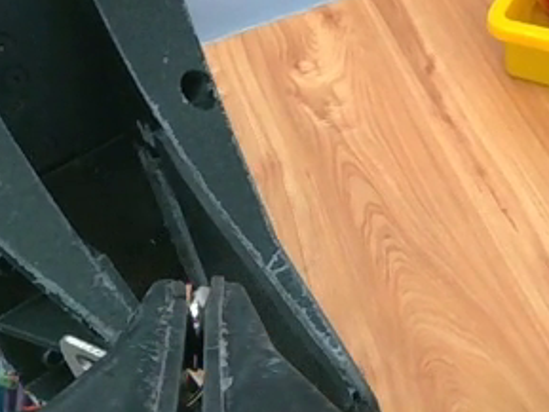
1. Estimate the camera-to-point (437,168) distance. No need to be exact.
Roughly 24 inches.
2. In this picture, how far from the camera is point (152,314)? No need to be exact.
About 5 inches.
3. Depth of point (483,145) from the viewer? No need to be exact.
24 inches.
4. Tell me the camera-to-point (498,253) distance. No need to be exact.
About 22 inches.
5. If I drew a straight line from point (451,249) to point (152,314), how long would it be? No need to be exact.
Best guess: 18 inches.
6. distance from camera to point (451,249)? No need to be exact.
The camera is 22 inches from point (451,249).
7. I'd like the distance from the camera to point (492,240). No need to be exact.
22 inches, roughly.
